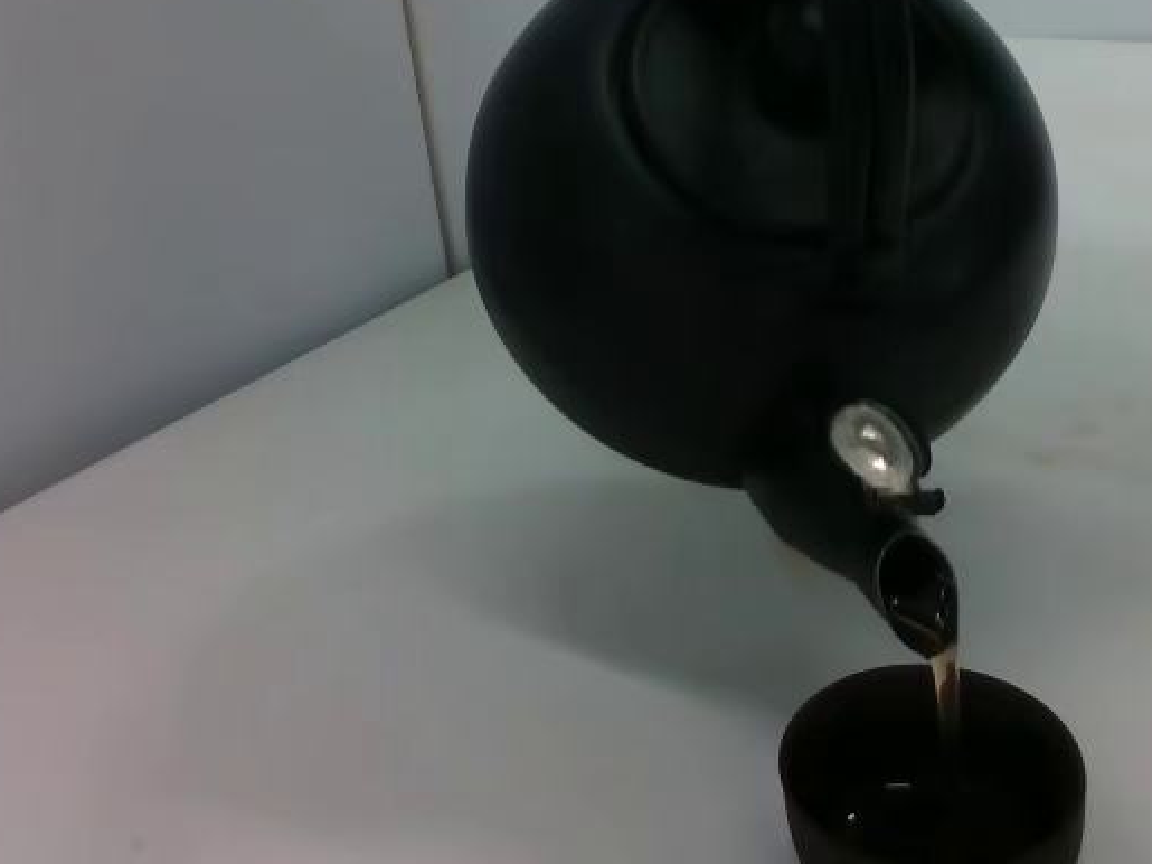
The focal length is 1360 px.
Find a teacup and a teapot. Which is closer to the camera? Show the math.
Teacup: pixel (929, 789), depth ≈ 26.1 cm
Teapot: pixel (694, 263), depth ≈ 22.8 cm
Depths: 22.8 < 26.1
Closer: teapot
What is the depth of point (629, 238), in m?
0.231
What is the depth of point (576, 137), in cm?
23.5
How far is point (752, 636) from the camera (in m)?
0.315
